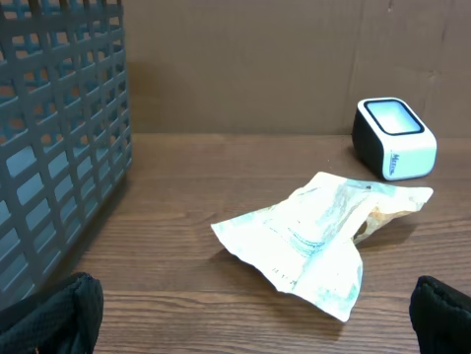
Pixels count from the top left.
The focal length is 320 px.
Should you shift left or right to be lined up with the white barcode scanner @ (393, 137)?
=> I'm going with right.
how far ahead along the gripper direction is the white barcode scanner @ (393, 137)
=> 363 mm.
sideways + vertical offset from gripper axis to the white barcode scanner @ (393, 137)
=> Go 199 mm to the right and 77 mm down.
